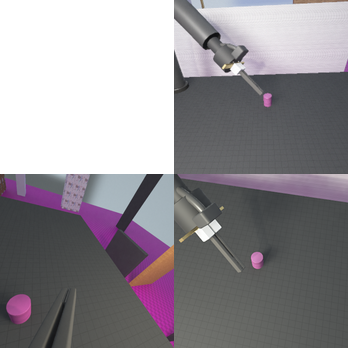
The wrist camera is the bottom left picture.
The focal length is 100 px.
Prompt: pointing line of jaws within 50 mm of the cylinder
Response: no

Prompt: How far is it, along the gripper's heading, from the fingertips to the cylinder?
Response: The cylinder is 12 mm ahead.

